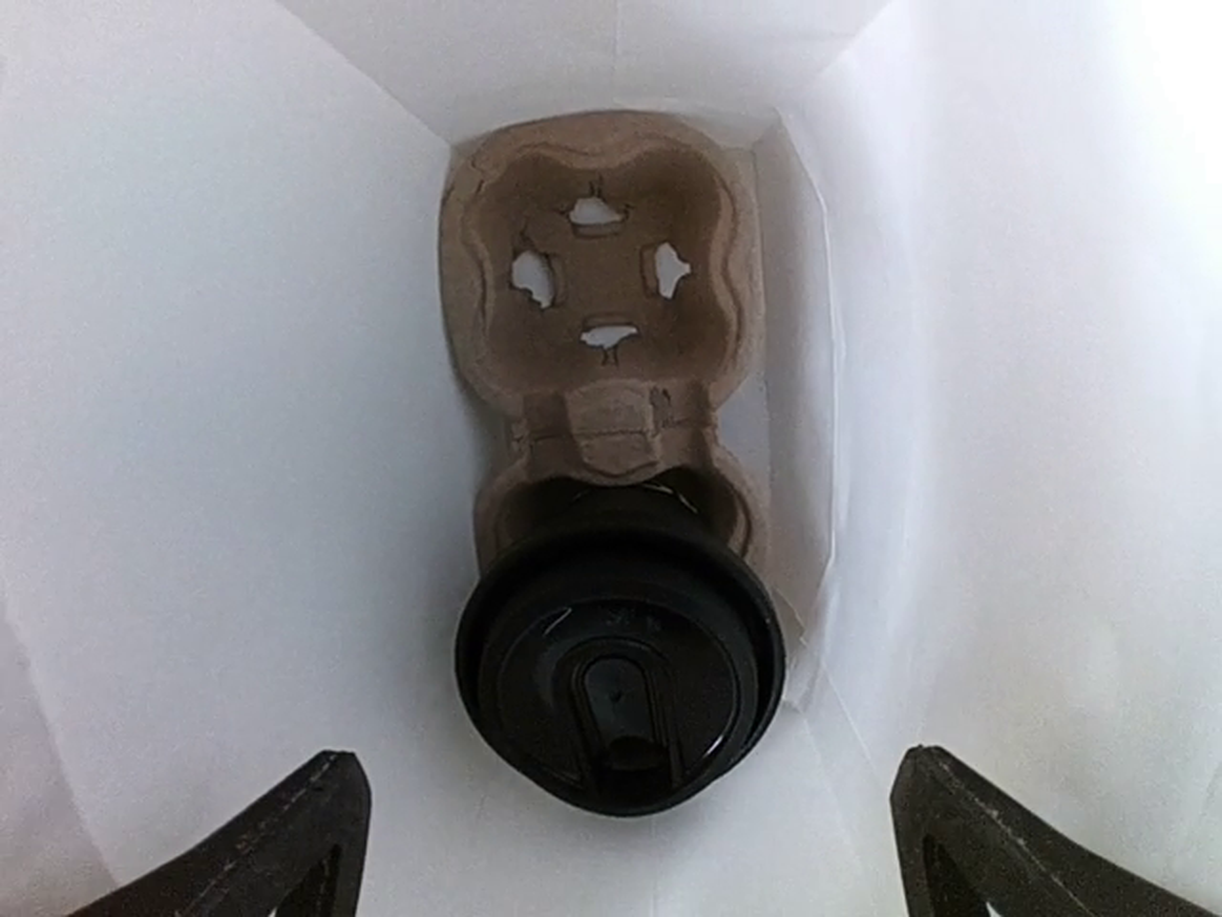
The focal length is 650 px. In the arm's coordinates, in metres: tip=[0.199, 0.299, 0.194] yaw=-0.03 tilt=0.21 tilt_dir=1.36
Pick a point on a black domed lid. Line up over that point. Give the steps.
Black domed lid: at (621, 663)
Going straight down, the gripper lands at: (619, 628)
Error right in the picture ≈ 0.000 m
Error up in the picture ≈ -0.010 m
Picture right, in the arm's axes = (cos(yaw), sin(yaw)) = (cos(-0.03), sin(-0.03)) = (1.000, -0.030)
Picture up, in the arm's axes = (-sin(yaw), cos(yaw)) = (0.030, 1.000)
Move = error right × picture right + error up × picture up = 0.000 × (1.000, -0.030) + (-0.010) × (0.030, 1.000) = (0.000, -0.010) m
Goal = tip + move = (0.199, 0.299) + (0.000, -0.010) = (0.199, 0.289) m
Distance to move = √(0.000² + (-0.010)²) = 0.010 m
Lined up already (within 0.02 m)? 0.010 < 0.02, so yes
